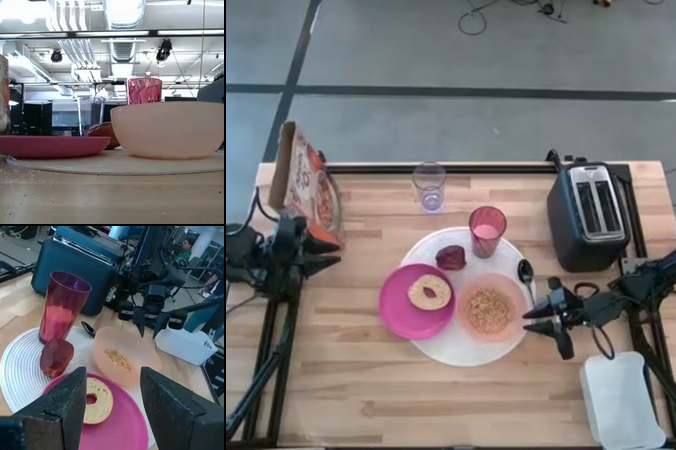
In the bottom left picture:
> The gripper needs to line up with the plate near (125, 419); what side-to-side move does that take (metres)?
Right: 0.046 m.
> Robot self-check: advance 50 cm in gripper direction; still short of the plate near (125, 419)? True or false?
False.
